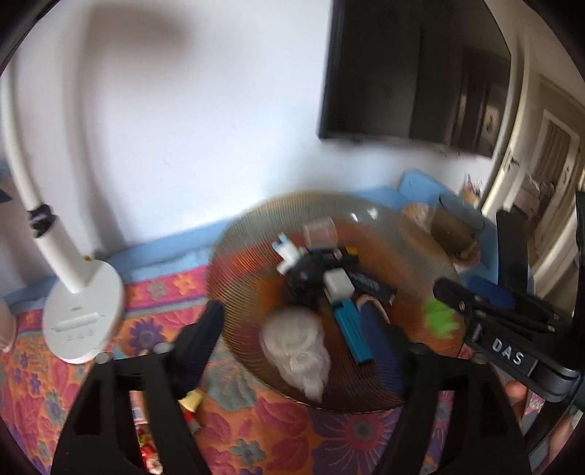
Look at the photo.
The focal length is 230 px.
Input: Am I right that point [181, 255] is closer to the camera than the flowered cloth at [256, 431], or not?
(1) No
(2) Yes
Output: 1
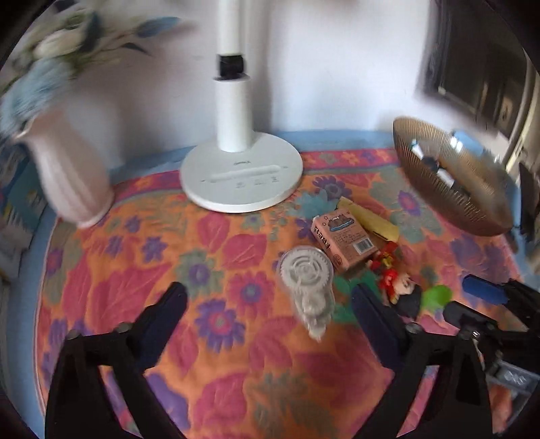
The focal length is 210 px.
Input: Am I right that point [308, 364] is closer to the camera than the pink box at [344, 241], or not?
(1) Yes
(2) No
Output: 1
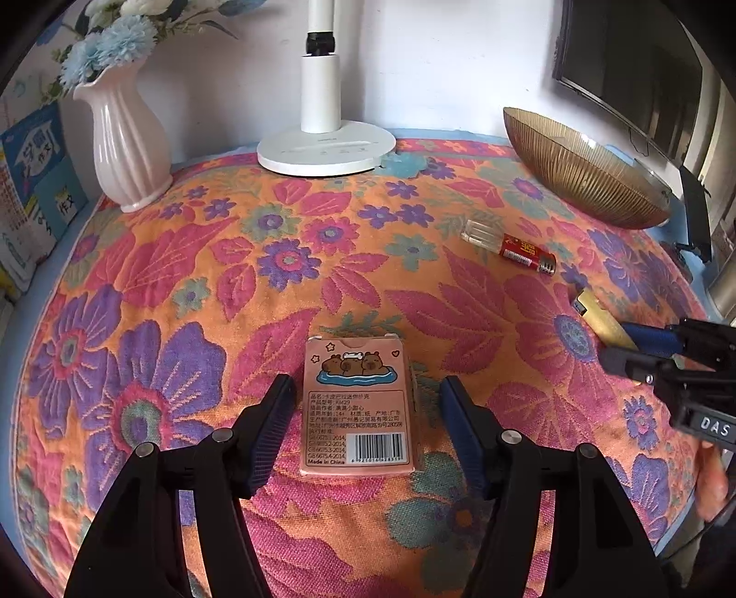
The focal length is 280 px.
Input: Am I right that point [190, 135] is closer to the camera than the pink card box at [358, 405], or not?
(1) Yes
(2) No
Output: 2
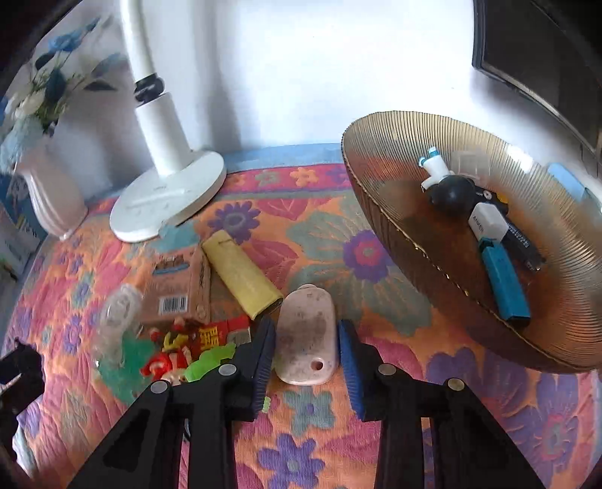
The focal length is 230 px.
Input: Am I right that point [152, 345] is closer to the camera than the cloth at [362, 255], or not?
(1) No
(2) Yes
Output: 2
